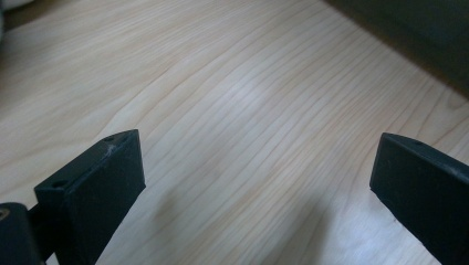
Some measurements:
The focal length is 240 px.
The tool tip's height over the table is 0.6 in.
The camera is 4.5 in above the table.
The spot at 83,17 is 0.0 in above the table.
